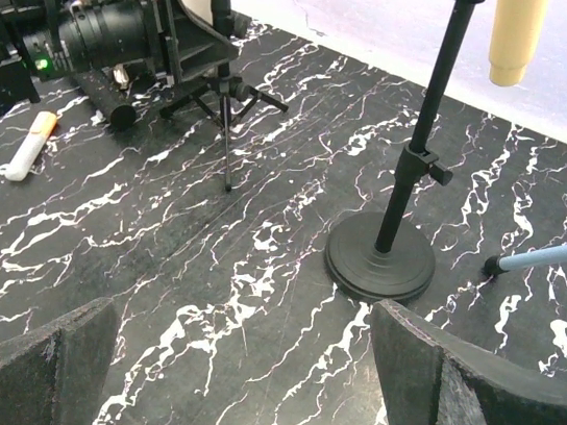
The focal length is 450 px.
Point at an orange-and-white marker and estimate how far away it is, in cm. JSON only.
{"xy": [17, 169], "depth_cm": 53.8}
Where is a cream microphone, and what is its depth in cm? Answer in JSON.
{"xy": [514, 30], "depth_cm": 31.3}
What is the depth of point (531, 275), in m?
0.463
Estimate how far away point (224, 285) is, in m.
0.453
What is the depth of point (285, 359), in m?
0.407
